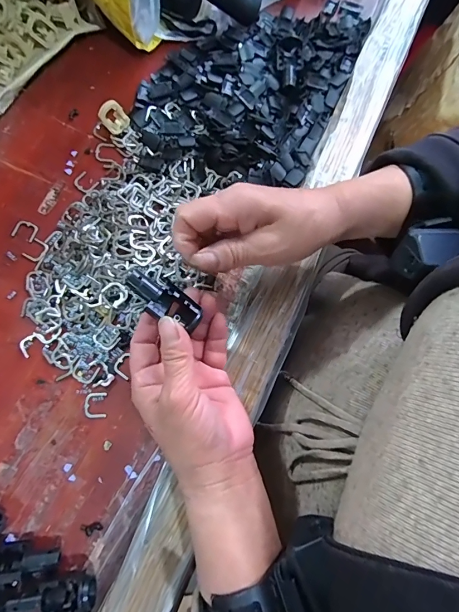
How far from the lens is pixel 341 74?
1.250 feet

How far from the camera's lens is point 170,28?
382 mm

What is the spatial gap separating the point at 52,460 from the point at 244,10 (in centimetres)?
44.9

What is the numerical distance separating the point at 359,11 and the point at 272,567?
20.79 inches

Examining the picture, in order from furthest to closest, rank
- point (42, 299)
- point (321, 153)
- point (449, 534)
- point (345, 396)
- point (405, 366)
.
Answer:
point (321, 153)
point (42, 299)
point (345, 396)
point (405, 366)
point (449, 534)

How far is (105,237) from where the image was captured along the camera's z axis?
1.066 ft

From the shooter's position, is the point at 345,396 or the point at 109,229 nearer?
the point at 345,396

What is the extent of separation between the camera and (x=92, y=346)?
0.30 m

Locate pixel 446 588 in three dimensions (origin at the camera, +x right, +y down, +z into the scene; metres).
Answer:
(0.073, 0.096, 0.128)

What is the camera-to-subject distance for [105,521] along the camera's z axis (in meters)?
0.27

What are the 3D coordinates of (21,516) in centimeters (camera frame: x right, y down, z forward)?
(-15.0, 15.2, 27.3)

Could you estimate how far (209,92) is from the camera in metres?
0.36

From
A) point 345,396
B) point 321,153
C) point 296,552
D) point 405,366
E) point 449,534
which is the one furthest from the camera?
point 321,153

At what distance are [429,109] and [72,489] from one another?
0.55 meters

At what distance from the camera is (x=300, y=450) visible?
0.893 ft

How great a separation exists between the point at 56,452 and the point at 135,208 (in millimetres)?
208

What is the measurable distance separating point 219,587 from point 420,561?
12.4cm

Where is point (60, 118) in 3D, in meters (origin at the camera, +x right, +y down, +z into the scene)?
(-0.160, -0.178, 0.360)

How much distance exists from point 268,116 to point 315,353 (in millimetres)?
226

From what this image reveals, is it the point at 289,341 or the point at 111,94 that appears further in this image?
the point at 111,94

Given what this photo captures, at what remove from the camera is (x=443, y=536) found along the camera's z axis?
0.14 m

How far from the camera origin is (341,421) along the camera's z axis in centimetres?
25.3
